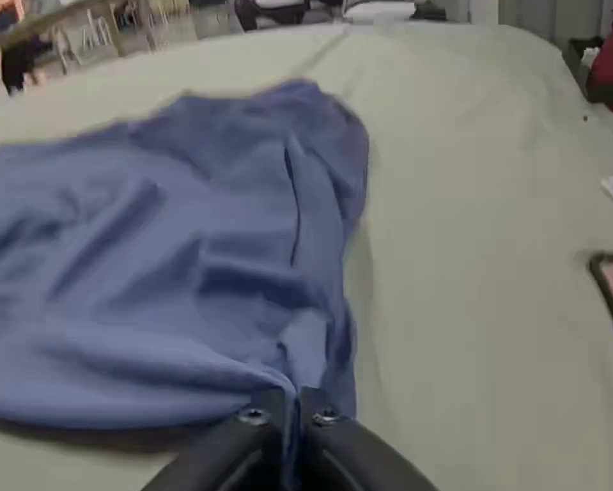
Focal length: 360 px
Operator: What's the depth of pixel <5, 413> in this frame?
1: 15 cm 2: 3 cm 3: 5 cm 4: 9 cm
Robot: 1
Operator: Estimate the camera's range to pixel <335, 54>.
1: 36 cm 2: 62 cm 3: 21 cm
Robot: 2
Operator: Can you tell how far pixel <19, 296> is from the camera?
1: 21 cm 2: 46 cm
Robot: 1
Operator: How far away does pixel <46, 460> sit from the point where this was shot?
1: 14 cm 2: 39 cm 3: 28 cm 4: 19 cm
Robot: 1
